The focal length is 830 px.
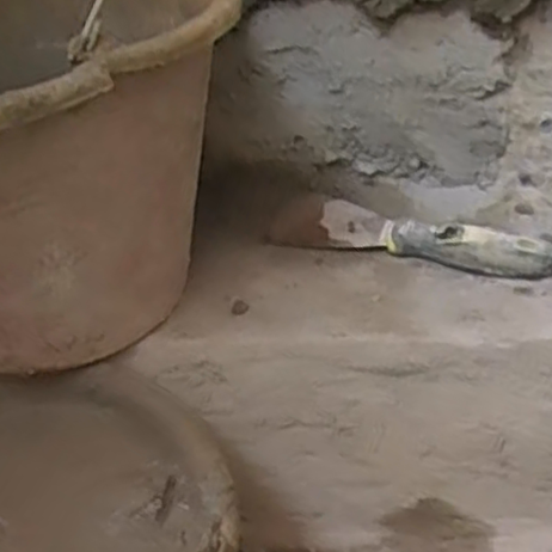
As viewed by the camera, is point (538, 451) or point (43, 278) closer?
point (43, 278)

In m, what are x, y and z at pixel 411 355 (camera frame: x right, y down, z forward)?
(0.083, 0.050, 0.526)

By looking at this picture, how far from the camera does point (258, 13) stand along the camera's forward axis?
23.35 inches

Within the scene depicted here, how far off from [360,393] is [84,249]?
208 millimetres

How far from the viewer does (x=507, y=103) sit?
59.1cm

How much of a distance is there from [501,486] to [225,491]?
0.754 ft

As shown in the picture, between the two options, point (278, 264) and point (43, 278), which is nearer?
point (43, 278)

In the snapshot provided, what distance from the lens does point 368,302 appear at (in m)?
0.558

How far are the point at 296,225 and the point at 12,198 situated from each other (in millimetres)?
262

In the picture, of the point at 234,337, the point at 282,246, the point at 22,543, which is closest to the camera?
the point at 22,543

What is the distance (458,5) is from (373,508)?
0.345 m

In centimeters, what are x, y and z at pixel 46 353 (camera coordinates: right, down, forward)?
(-14.0, 4.7, 48.9)

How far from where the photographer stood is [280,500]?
604 millimetres

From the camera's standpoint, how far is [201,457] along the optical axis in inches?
18.05

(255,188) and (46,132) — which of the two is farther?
(255,188)

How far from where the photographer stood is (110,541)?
17.30 inches

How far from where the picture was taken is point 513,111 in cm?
59.3

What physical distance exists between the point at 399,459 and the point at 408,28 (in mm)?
288

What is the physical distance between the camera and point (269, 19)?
23.44 inches

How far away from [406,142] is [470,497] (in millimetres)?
258

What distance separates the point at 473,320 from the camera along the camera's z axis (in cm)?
53.1

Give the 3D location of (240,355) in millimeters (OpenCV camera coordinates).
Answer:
(-23, 52, 540)

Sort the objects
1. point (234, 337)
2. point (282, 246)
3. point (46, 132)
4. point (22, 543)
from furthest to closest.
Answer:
1. point (282, 246)
2. point (234, 337)
3. point (22, 543)
4. point (46, 132)
